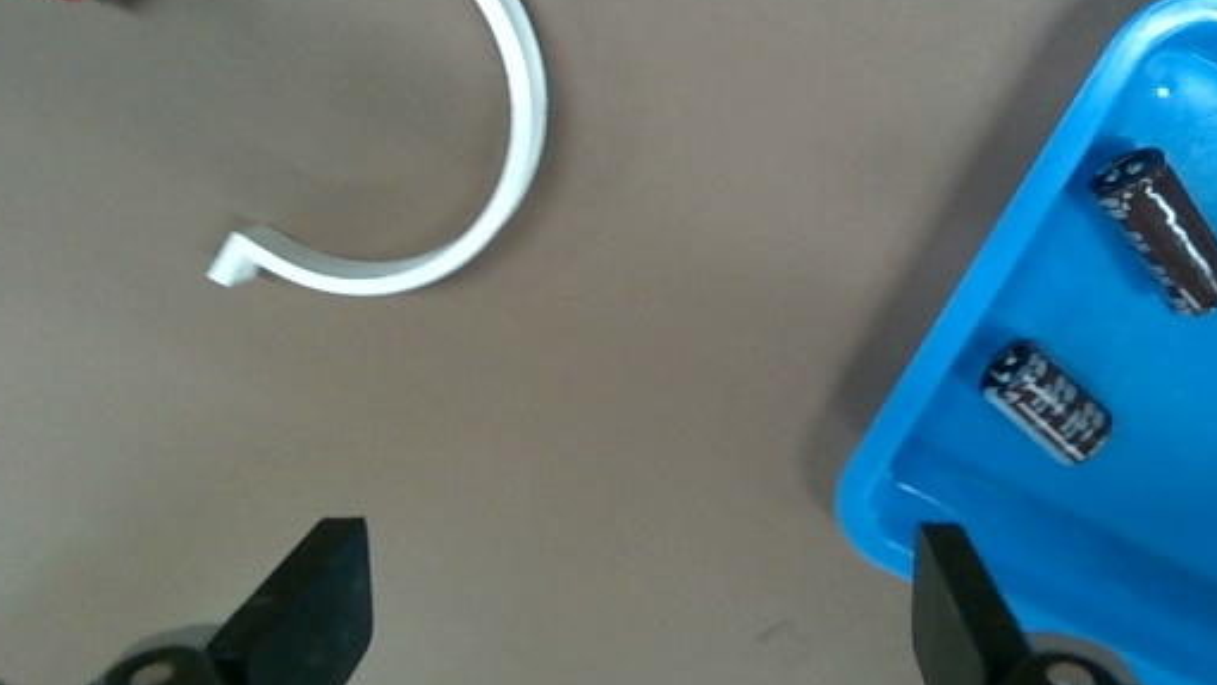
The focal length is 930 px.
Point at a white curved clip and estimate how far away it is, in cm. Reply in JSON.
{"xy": [258, 249], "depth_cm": 38.5}
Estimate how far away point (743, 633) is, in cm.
44.6
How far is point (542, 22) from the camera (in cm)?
37.0
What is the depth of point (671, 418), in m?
0.416
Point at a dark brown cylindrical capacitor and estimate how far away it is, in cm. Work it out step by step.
Location: (1139, 189)
Endpoints: (1118, 158), (1215, 308)
Size in pixels = sqrt((1215 - 1118)^2 + (308 - 158)^2) = 179 px
True size ≈ 6.7 cm
Distance = focal length * true size / size in pixels = 930 * 6.7 / 179 = 34.8 cm
